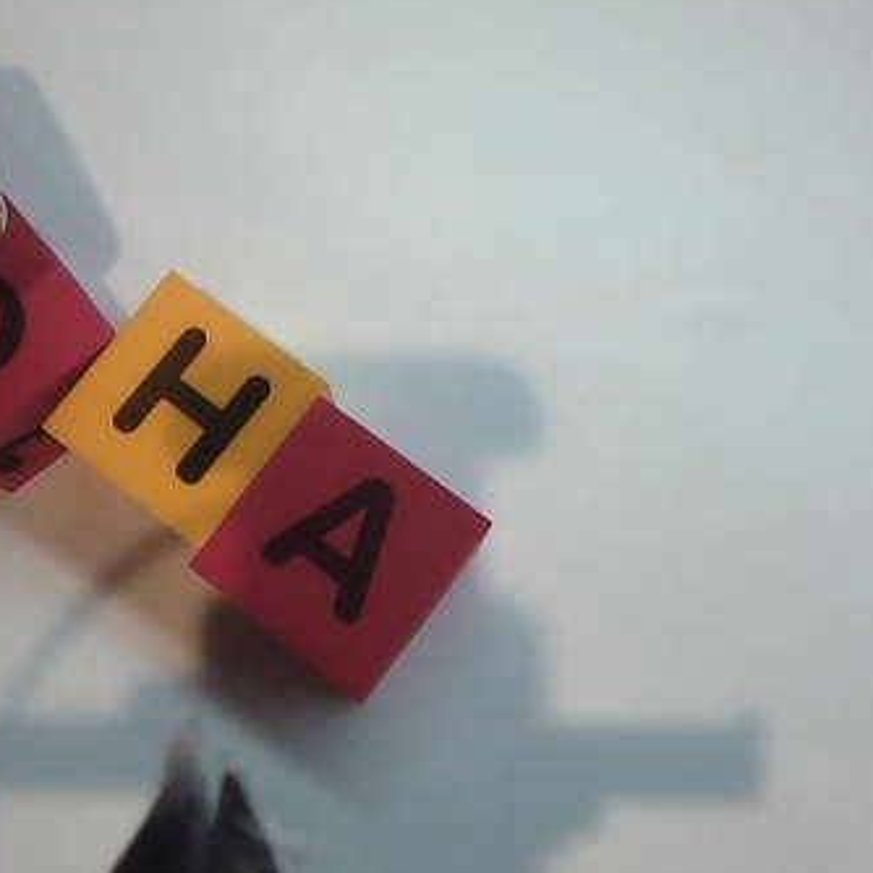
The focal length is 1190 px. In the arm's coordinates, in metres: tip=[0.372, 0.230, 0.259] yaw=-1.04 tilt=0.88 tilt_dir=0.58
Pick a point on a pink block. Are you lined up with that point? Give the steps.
Pink block: at (343, 544)
Where the gripper would land if it went straight down: (346, 767)
Gap right in the picture ≈ 0.001 m
Gap up in the picture ≈ 0.048 m
Picture right, in the arm's axes = (cos(yaw), sin(yaw)) = (cos(-1.04), sin(-1.04)) = (0.506, -0.862)
Picture up, in the arm's axes = (-sin(yaw), cos(yaw)) = (0.862, 0.506)
Move = gap right × picture right + gap up × picture up = 0.001 × (0.506, -0.862) + 0.048 × (0.862, 0.506) = (0.042, 0.023) m
Goal = tip + move = (0.372, 0.230) + (0.042, 0.023) = (0.414, 0.253) m
Length of the move = √(0.042² + 0.023²) = 0.048 m
Lined up (within 0.02 m)? 0.048 ≥ 0.02, so no
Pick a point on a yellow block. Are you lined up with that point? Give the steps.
Yellow block: at (192, 395)
Where the gripper would land if it went straight down: (346, 767)
Gap right in the picture ≈ -0.036 m
Gap up in the picture ≈ 0.084 m
Picture right, in the arm's axes = (cos(yaw), sin(yaw)) = (cos(-1.04), sin(-1.04)) = (0.506, -0.862)
Picture up, in the arm's axes = (-sin(yaw), cos(yaw)) = (0.862, 0.506)
Move = gap right × picture right + gap up × picture up = -0.036 × (0.506, -0.862) + 0.084 × (0.862, 0.506) = (0.054, 0.074) m
Goal = tip + move = (0.372, 0.230) + (0.054, 0.074) = (0.426, 0.304) m
Length of the move = √(0.054² + 0.074²) = 0.092 m
Lined up (within 0.02 m)? 0.092 ≥ 0.02, so no
